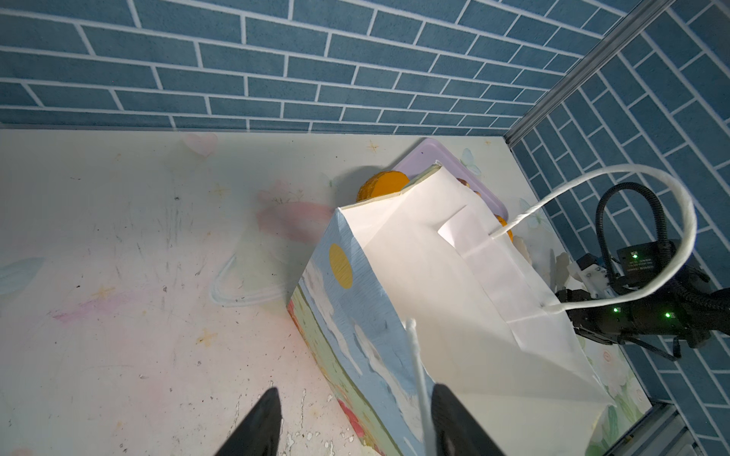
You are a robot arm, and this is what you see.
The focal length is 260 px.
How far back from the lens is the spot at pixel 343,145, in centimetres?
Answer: about 54.7 centimetres
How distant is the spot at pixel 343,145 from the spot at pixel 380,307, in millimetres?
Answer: about 455 millimetres
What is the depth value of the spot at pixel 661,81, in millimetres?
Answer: about 530 millimetres
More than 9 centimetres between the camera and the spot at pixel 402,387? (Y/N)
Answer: Y
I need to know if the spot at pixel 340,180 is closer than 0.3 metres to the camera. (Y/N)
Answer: N
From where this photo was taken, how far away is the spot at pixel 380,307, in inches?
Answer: about 6.4 inches
